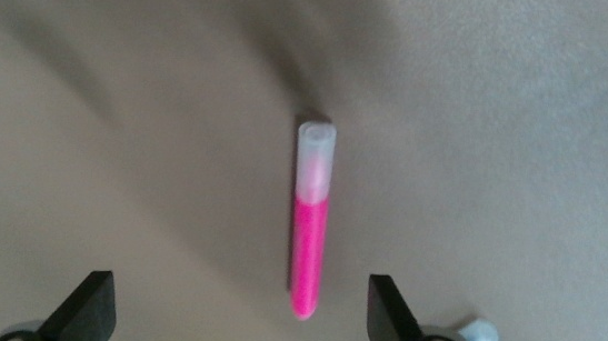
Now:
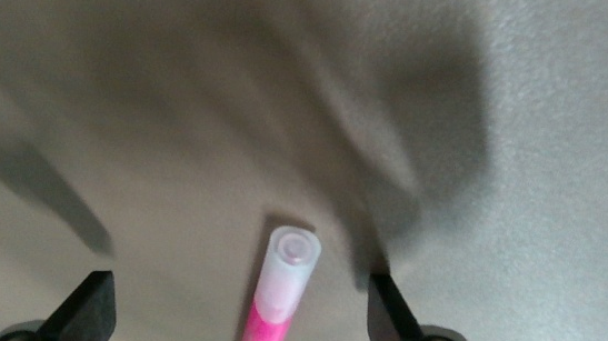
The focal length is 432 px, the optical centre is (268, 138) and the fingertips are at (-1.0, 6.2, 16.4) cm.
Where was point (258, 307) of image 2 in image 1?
[299, 195]
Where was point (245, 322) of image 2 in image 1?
[291, 221]
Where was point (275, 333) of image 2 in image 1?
[316, 213]
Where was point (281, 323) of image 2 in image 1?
[320, 201]
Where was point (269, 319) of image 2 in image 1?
[309, 201]
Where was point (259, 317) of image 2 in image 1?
[301, 203]
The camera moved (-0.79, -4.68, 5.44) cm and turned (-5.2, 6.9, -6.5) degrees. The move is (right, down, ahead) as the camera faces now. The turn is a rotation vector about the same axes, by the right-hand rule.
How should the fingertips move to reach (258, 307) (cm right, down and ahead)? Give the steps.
Match in image 1: (299, 195)
Lens distortion: small
Corrected for the turn = (299, 195) rotated by (5.2, -6.9, 6.5) degrees = (243, 156)
Disparity in y = 156 - 307 = -151 px
Pixels from centre = 156 - 138 = 18 px
Depth = (focal length × move down - pixels from centre × move ahead) / disparity = (432 × (-4.68) - 18 × 5.44) / (-151) = (-2021.76 - 97.92) / (-151) = -2119.68 / (-151) = 14.0 cm
Right of the camera = (x - centre x) × depth / focal length = (258 - 268) × 14.0 / 432 = -0.3 cm
Down from the camera = (y - centre y) × depth / focal length = (307 - 138) × 14.0 / 432 = 5.5 cm
Offset = (right, down, depth) - fingertips = (-0.3, 5.5, 14.0) - (-1.0, 6.2, 16.4) = (0.7, -0.7, -2.4) cm
Between the fingers? yes
